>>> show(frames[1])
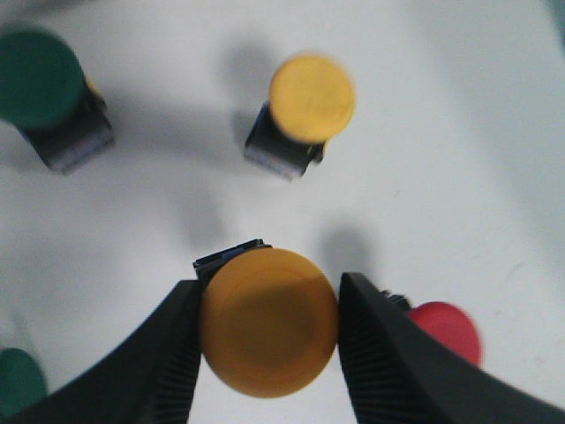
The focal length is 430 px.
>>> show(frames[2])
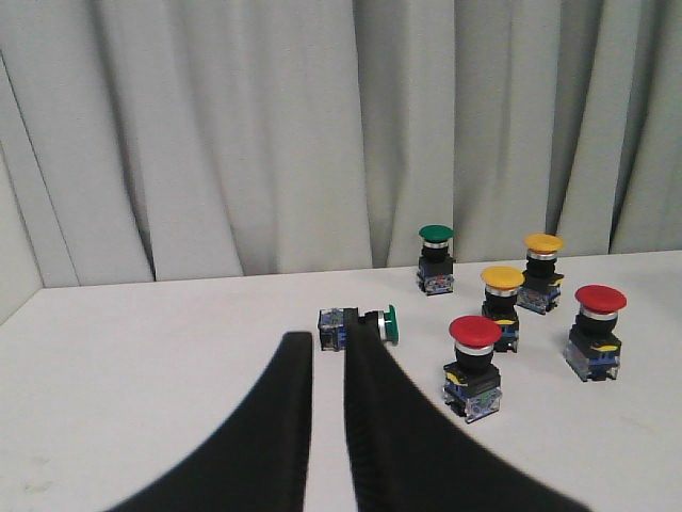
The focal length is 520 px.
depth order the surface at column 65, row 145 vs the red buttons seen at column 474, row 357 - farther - The surface at column 65, row 145
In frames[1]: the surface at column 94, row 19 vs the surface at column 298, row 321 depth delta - 15.4 centimeters
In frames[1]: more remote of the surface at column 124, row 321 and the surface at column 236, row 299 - The surface at column 124, row 321
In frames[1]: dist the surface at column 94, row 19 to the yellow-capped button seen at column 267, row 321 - 23.3 centimeters
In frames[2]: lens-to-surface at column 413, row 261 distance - 68.7 centimeters
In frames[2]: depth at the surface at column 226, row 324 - 58.2 centimeters
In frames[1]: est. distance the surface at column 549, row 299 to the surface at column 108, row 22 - 33.5 centimeters
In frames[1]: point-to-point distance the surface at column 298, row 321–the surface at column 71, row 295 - 17.5 centimeters
